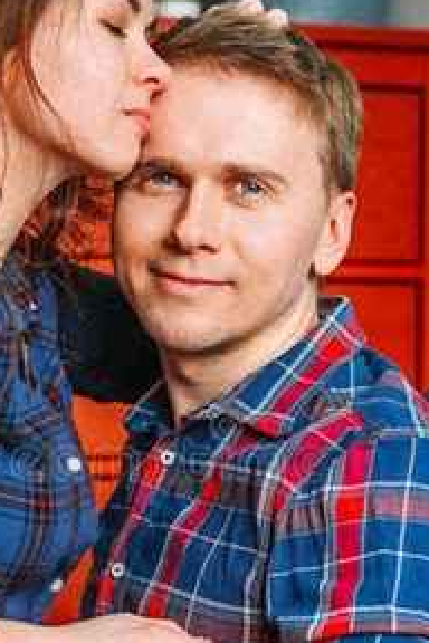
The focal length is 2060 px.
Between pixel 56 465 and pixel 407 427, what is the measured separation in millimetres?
234

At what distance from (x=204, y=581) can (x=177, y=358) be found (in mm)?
170

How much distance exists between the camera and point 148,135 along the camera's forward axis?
145 cm

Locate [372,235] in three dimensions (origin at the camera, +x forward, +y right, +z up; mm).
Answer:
(2651, 201, 109)

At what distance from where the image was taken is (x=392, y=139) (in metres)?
2.66

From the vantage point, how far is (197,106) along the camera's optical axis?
1443mm

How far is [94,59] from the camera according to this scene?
1.40 meters

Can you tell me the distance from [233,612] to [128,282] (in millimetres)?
255

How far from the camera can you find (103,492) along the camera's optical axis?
2448 mm

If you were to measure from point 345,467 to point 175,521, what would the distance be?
0.16 meters

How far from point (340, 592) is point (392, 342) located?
1423 mm

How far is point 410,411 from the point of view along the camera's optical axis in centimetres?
135

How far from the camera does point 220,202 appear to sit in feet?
4.69

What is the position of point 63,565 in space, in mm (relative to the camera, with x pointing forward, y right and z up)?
(1403, -103, -168)

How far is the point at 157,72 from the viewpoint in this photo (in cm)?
144

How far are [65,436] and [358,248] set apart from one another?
4.23 feet

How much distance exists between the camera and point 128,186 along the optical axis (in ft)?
4.85

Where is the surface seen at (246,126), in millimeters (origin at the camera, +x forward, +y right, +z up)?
(1428, 22, 134)
